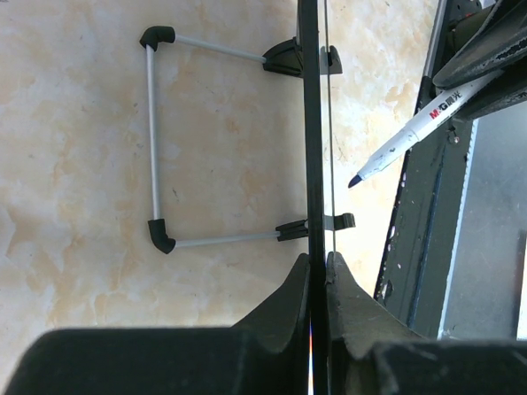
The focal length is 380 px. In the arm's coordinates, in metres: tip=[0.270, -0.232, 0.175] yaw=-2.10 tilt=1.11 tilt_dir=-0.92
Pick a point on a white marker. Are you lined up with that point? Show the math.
White marker: pixel (443, 106)
Where the gripper would land if it went straight down: (185, 257)
Error right in the picture ≈ 0.042 m
Error up in the picture ≈ 0.064 m
Picture right, in the arm's axes = (cos(yaw), sin(yaw)) = (cos(-2.10), sin(-2.10)) = (-0.505, -0.863)
Picture up, in the arm's axes = (-sin(yaw), cos(yaw)) = (0.863, -0.505)
Move = error right × picture right + error up × picture up = 0.042 × (-0.505, -0.863) + 0.064 × (0.863, -0.505) = (0.034, -0.069) m
Target = tip + move = (0.270, -0.232) + (0.034, -0.069) = (0.304, -0.301) m
Length of the move = √(0.034² + (-0.069)²) = 0.077 m
Lined up (within 0.02 m)? 0.077 ≥ 0.02, so no
